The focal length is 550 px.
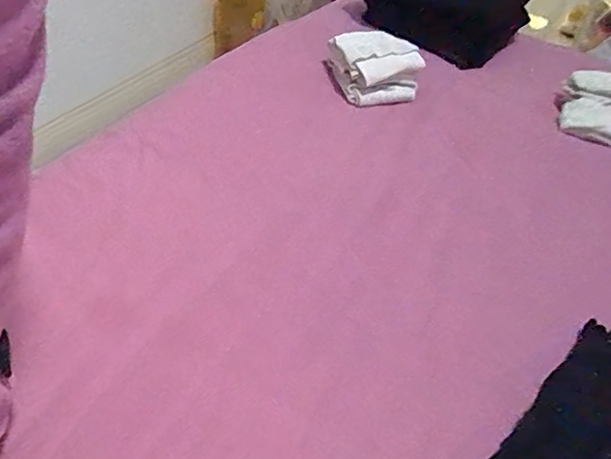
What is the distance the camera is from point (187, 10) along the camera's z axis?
1.818 meters

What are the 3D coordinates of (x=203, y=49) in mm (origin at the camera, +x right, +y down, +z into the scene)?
(-350, -614, 1876)

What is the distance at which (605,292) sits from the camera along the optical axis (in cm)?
73.8

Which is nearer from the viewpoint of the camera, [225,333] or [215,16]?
[225,333]

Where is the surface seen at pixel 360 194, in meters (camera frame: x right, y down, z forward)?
(0.062, -0.039, 0.617)

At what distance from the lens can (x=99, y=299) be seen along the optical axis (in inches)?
16.92

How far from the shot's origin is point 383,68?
2.409 feet

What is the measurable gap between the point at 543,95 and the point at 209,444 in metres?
0.710

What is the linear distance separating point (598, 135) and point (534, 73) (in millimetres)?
198

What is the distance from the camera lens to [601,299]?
74.0cm

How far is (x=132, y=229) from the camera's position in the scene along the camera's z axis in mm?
502

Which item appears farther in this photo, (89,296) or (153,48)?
(153,48)

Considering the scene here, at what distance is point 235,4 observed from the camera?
1.800 metres

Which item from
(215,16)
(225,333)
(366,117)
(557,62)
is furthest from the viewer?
(215,16)

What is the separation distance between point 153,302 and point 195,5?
1615 millimetres

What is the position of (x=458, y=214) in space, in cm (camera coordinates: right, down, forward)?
(16.3, -1.7, 58.7)

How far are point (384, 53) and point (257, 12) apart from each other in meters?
1.176

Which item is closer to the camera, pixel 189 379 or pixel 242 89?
pixel 189 379

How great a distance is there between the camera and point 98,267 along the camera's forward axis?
1.490 ft

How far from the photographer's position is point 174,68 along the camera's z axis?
1829 millimetres

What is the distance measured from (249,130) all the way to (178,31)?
4.275ft

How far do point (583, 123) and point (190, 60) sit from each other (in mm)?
1432

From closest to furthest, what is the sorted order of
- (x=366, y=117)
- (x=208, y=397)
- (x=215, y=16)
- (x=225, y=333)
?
(x=208, y=397), (x=225, y=333), (x=366, y=117), (x=215, y=16)
